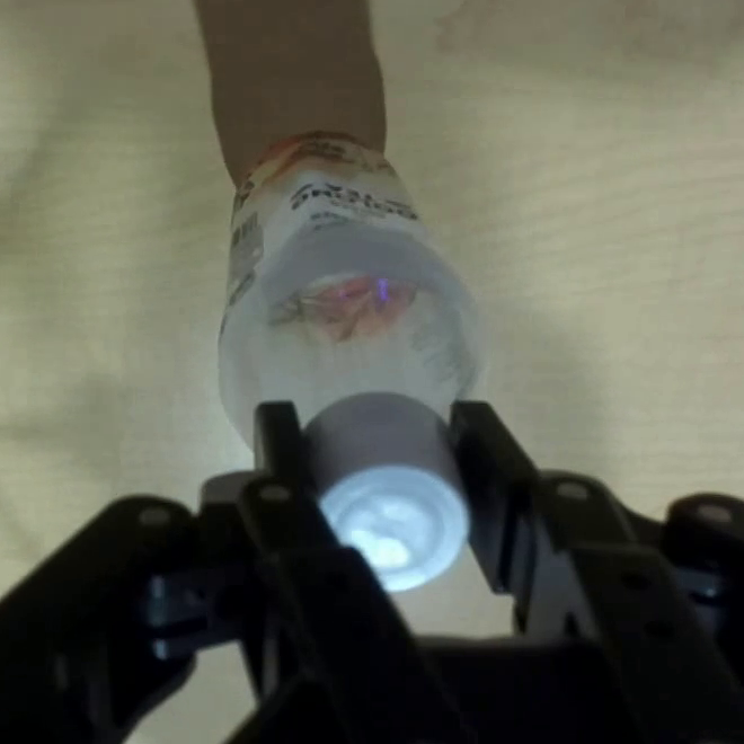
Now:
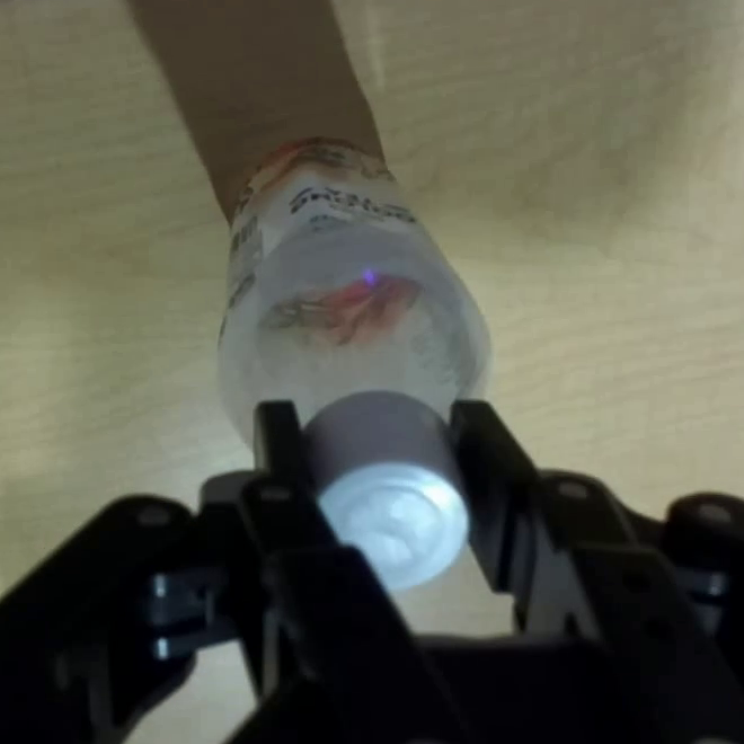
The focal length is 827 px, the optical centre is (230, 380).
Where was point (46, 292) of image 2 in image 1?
[113, 80]
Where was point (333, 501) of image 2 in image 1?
moved
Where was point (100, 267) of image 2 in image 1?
[169, 56]
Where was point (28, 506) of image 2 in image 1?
[86, 305]
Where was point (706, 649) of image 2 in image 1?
on the gripper
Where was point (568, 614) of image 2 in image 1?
on the gripper
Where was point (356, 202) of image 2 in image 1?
moved
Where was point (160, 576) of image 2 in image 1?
on the gripper
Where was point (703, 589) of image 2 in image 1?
on the gripper
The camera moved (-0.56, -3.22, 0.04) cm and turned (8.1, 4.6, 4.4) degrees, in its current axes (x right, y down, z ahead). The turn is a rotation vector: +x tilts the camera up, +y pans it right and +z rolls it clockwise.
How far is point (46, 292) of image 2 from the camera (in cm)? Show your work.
Match in image 1: (113, 80)
Lens distortion: small
Without the rotation = (113, 80) rotated by (-8.1, -4.6, -4.4) degrees = (32, 215)
Parallax in y = 215 - 292 = -77 px
Pixels from centre = 215 - 380 = -165 px
Depth = (focal length * move down - pixels from centre * move ahead) / parallax = (827 * (-3.22) - (-165) * 0.04) / (-77) = (-2662.94 - (-6.6)) / (-77) = -2656.34 / (-77) = 34.5 cm
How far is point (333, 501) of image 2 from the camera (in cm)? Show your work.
Match in image 1: it moved, so can't triangulate
Estimated depth ≈ 14.7 cm
